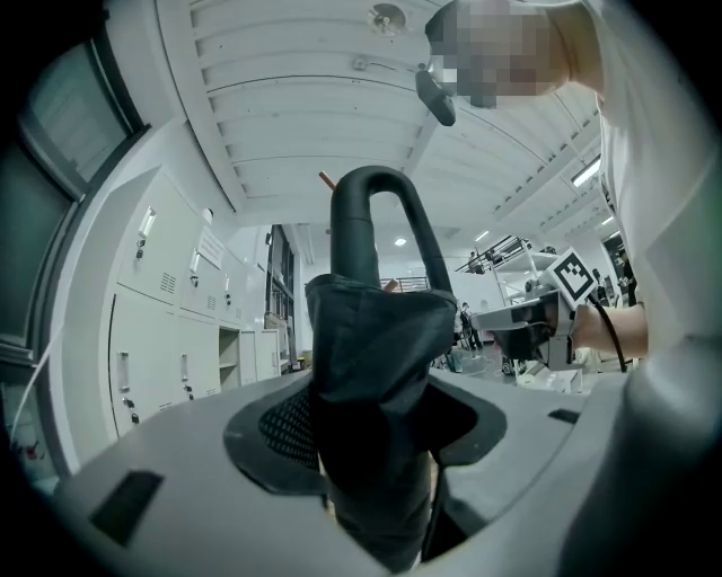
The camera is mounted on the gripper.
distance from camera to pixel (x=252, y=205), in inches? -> 66.7 in.
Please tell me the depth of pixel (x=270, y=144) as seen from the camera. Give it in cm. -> 118.3 cm.
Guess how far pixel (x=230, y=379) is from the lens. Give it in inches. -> 34.9 in.
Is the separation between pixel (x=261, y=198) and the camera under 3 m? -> Yes.
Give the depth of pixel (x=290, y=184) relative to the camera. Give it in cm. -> 167.6 cm.
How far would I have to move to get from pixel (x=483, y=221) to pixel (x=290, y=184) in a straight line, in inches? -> 115.5 in.
